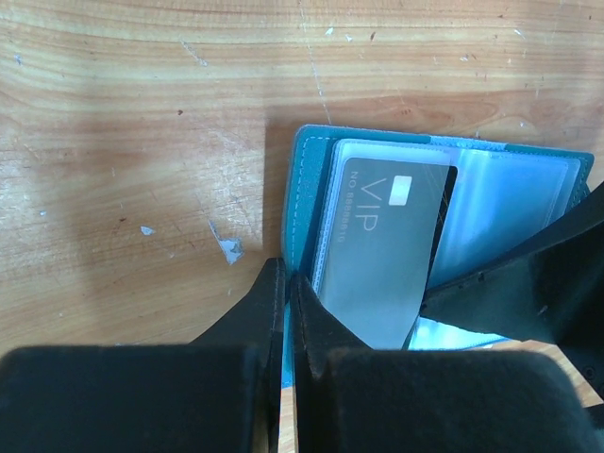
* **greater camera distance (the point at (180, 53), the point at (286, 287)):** The point at (286, 287)
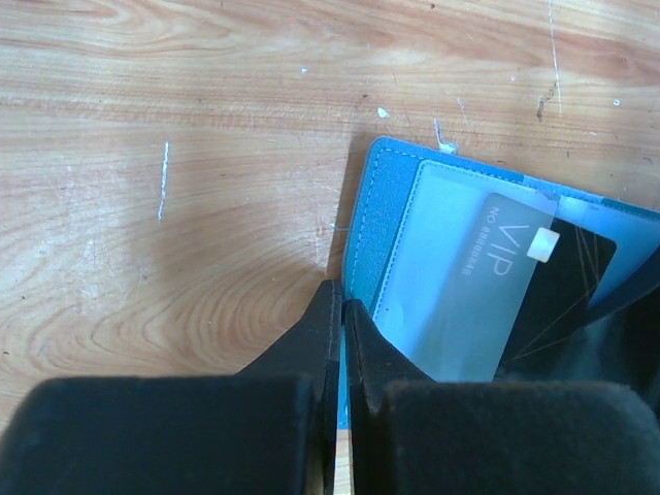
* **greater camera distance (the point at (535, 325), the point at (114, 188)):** The point at (535, 325)
